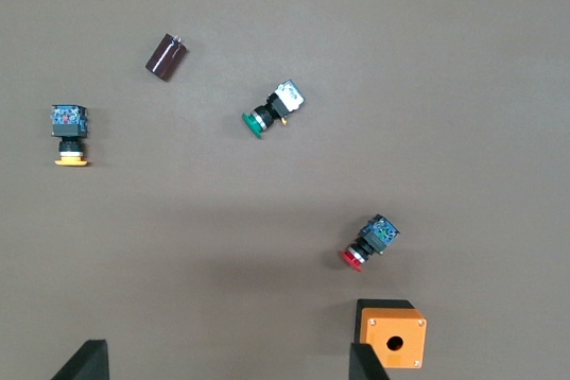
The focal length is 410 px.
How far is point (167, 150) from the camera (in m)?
0.56
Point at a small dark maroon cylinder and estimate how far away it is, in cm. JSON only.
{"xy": [170, 51], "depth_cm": 51.1}
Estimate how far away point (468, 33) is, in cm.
52.8
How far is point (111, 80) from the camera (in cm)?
54.2
